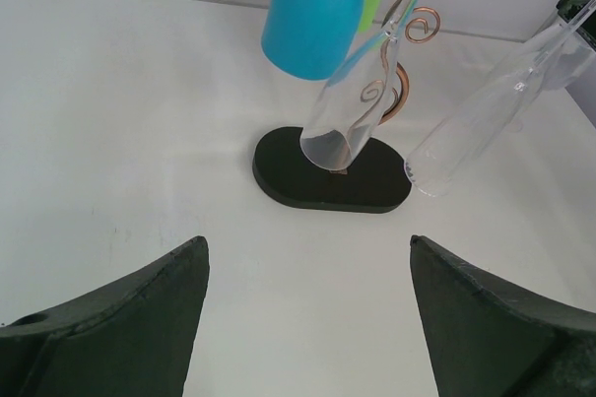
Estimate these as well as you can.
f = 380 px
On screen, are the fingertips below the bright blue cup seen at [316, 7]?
yes
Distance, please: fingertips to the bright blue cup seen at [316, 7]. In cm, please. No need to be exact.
22
